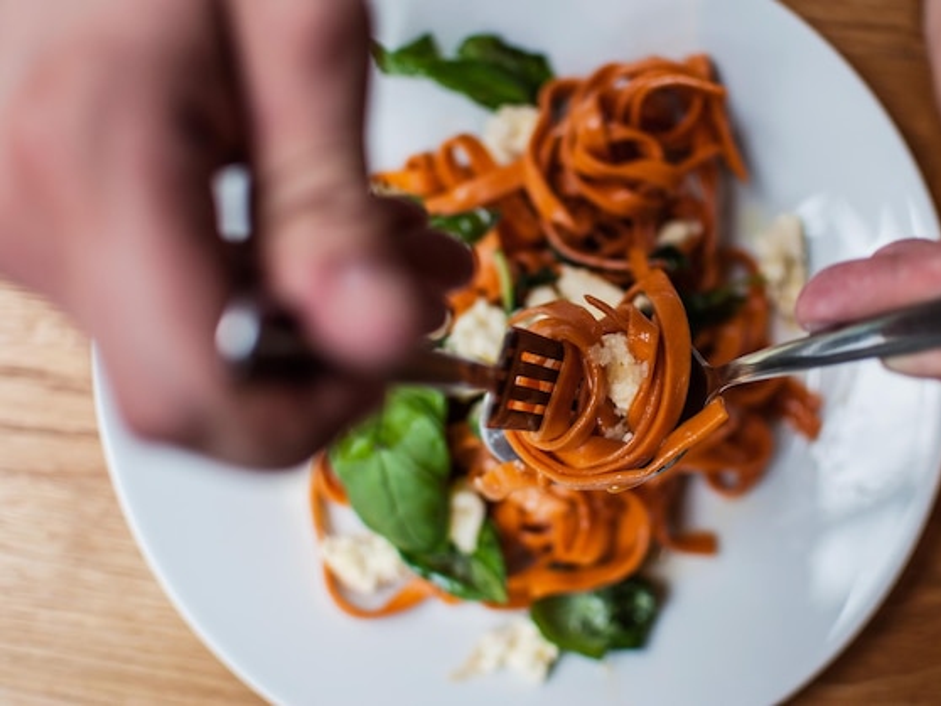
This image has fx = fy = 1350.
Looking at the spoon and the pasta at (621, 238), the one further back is the pasta.
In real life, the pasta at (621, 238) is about 18.2 centimeters long.
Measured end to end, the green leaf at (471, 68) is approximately 6.1 centimeters.
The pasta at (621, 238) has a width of 12.8 centimeters.
